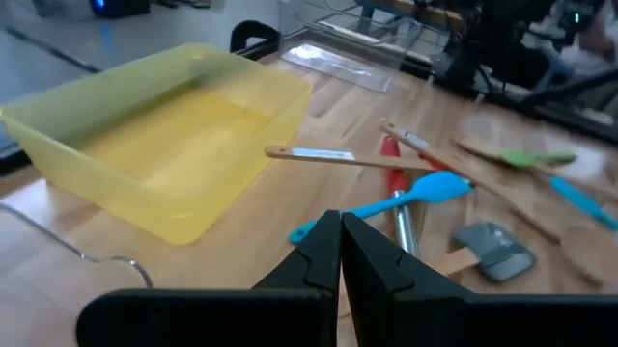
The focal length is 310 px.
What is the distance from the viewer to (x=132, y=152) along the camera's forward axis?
0.341m

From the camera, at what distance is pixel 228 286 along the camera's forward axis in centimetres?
24.7

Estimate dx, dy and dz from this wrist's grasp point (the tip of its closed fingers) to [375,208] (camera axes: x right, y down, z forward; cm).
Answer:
(5.5, 1.4, 21.0)

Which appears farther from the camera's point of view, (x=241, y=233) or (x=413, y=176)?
(x=413, y=176)

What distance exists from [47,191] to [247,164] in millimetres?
181

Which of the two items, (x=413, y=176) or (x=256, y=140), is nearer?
(x=256, y=140)

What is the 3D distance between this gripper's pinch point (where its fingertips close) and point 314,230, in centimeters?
2.2

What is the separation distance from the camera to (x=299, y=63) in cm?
62.6

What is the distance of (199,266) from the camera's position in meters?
0.255

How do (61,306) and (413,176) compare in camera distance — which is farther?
(413,176)

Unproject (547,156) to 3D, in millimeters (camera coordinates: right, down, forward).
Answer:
(381, -31, 497)

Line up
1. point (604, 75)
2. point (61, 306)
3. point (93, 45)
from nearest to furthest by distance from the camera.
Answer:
1. point (61, 306)
2. point (604, 75)
3. point (93, 45)

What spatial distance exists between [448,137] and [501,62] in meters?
0.283

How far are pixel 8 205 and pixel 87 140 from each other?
92 millimetres

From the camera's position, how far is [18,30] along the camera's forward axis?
2372mm

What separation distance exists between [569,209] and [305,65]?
0.492 meters

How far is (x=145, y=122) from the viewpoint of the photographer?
1.262 ft

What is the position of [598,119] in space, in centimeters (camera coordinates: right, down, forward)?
(62.7, -12.5, 67.4)

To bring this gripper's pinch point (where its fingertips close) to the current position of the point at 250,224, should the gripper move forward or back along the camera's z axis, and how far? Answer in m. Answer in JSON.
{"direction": "forward", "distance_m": 0.190}

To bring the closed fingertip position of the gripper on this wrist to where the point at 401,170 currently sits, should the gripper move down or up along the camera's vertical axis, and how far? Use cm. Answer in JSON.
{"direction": "up", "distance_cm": 2.6}

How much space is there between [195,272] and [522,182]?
17.62 inches

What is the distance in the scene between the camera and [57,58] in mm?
2183

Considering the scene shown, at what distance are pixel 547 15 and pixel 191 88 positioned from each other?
53.1cm

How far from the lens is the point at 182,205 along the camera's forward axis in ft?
0.742

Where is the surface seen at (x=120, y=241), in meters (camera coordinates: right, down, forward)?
(-0.159, 0.055, 0.258)

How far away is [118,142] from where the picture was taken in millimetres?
349

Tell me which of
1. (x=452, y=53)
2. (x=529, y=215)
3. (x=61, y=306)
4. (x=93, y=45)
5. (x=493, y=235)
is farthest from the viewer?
(x=93, y=45)
